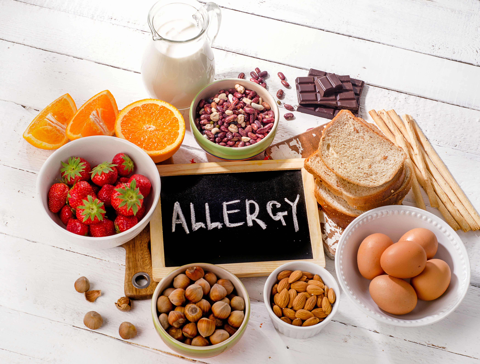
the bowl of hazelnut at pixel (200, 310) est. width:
11.1 cm
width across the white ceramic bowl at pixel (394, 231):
16.4 cm
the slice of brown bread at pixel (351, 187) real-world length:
11.7 cm
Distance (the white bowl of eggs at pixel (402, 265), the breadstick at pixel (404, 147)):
19.8 cm
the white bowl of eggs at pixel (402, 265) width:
16.0 cm
